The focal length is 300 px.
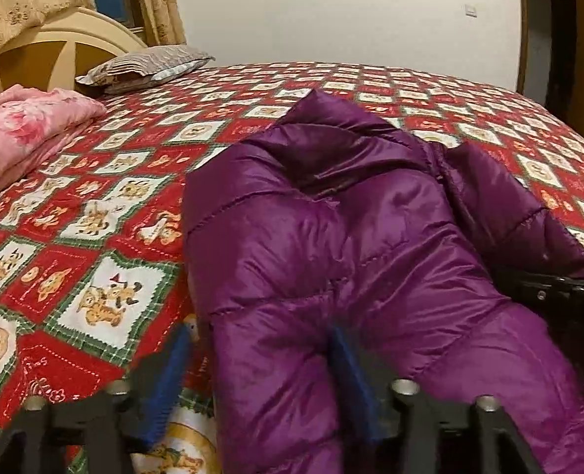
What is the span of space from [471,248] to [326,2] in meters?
2.066

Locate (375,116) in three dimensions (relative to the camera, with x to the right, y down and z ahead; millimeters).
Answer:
(58, -82, 191)

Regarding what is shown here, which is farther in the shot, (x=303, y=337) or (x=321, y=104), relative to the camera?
(x=321, y=104)

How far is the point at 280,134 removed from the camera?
0.173 metres

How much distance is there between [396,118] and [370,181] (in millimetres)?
410

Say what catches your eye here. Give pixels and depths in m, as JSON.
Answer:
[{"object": "bed", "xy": [59, 264], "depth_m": 0.223}, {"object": "striped pillow", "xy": [143, 69], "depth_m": 0.919}]

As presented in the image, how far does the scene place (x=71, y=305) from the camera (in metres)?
0.184

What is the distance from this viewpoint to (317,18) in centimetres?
160.9

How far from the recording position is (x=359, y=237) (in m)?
0.134

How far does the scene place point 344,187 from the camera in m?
0.165

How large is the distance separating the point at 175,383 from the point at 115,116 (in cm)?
83.1

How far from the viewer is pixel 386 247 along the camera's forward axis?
130 millimetres

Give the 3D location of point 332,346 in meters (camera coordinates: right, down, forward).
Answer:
(0.015, 0.039, 0.103)

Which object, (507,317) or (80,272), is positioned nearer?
(507,317)

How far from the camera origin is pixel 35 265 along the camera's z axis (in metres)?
0.222

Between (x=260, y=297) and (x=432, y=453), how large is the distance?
3.13 inches

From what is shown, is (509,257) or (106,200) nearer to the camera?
(509,257)

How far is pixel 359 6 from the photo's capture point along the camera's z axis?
4.992 ft
